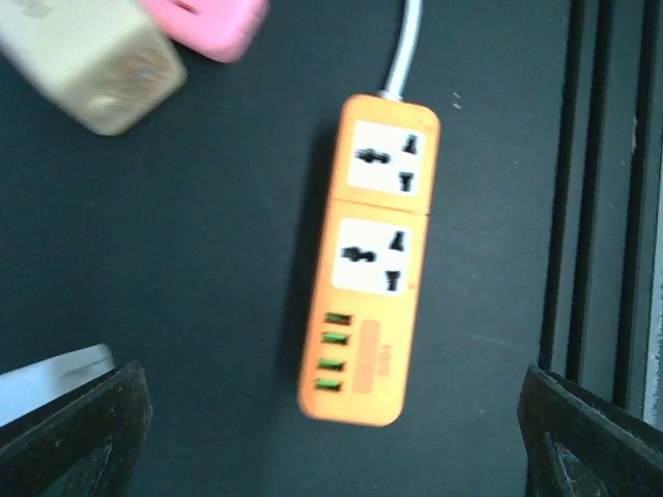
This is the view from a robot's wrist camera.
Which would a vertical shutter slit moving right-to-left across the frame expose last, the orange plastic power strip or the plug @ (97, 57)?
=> the plug
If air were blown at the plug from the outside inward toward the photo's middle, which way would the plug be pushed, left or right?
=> right
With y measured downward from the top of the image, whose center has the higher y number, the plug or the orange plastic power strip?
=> the orange plastic power strip
